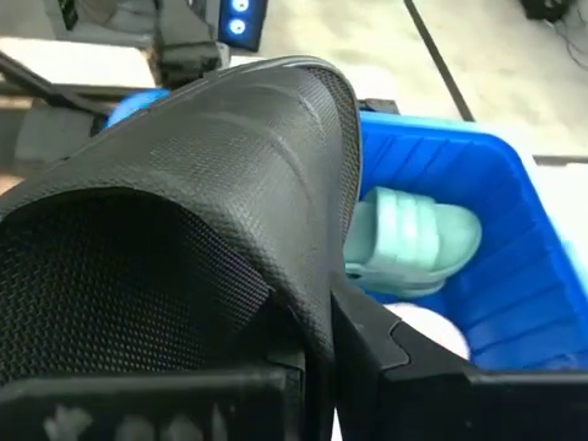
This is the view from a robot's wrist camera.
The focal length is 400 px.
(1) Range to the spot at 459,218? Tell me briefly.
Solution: Somewhere near 49cm.
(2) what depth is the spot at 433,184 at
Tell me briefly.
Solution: Approximately 50cm.
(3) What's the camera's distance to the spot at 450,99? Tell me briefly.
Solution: Looks like 223cm.
